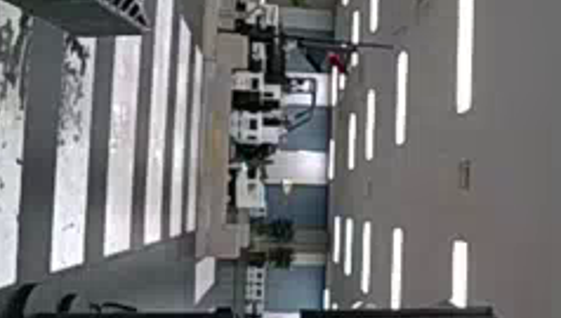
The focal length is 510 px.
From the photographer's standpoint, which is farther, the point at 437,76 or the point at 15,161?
the point at 437,76

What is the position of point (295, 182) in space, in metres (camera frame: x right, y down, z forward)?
(0.400, 0.577, 12.317)

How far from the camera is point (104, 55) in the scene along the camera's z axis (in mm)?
3209

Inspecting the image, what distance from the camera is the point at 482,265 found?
392.7 cm

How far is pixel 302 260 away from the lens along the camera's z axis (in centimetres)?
1213.5

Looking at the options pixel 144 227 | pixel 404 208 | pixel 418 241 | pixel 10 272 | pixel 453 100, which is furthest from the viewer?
pixel 404 208

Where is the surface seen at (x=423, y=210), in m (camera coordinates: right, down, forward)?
(1.633, 0.593, 5.672)

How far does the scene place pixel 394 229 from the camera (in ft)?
22.762

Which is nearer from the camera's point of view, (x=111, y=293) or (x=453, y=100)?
(x=111, y=293)

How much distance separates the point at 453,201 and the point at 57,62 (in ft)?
11.630

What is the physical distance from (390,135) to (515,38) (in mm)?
3969

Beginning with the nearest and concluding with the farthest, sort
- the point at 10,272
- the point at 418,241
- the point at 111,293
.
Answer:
the point at 10,272 < the point at 111,293 < the point at 418,241

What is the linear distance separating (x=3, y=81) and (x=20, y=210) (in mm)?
543

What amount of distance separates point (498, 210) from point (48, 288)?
299.7 cm

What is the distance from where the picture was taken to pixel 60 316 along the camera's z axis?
2.349 meters

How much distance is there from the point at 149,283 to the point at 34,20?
2.724 metres

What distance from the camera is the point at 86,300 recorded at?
116.43 inches

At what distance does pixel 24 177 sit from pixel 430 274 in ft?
13.538

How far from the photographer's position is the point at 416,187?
6055 millimetres

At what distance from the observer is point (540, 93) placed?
3.147 meters

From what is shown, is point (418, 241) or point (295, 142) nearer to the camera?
point (418, 241)

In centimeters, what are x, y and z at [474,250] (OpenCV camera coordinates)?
(163.2, 77.1, 409.7)

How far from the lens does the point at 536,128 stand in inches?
125.55
